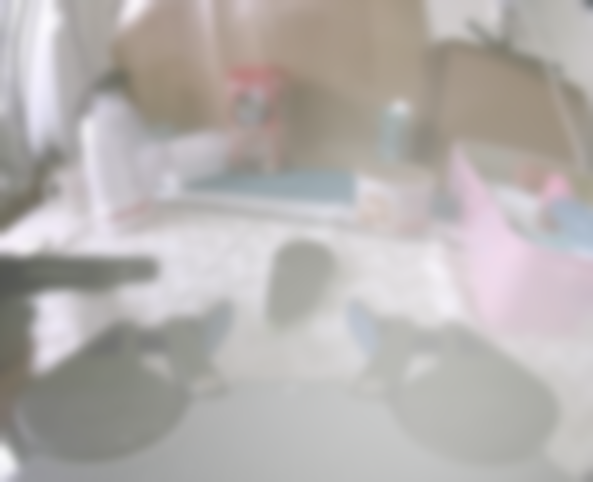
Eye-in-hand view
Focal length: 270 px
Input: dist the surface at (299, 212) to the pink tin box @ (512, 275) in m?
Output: About 0.226 m.
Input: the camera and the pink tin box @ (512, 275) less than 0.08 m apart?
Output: Nope.
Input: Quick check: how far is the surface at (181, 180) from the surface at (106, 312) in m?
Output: About 0.268 m.
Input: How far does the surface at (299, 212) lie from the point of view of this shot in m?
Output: About 0.306 m.
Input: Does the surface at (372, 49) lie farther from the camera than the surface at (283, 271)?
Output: Yep.
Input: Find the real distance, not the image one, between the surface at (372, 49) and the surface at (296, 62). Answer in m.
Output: About 0.138 m.
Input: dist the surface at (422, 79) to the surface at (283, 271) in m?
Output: About 0.405 m.
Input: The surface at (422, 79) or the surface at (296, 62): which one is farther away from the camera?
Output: The surface at (296, 62).
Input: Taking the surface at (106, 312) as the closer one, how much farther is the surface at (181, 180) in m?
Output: About 0.221 m.
